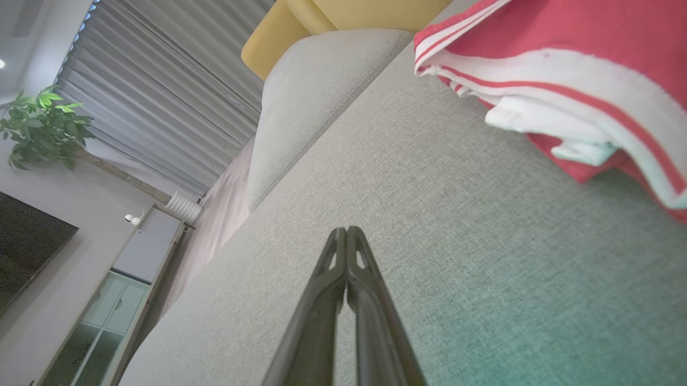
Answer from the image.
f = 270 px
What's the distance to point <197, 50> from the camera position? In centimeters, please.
about 293.4 centimeters
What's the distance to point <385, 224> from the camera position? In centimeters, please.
about 18.0 centimeters
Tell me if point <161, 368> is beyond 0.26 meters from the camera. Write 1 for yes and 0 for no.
1
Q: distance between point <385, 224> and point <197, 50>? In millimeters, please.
about 3733 millimeters
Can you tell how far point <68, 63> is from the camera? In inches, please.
about 108.0 inches
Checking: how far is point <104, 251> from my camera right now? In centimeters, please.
about 236.7 centimeters
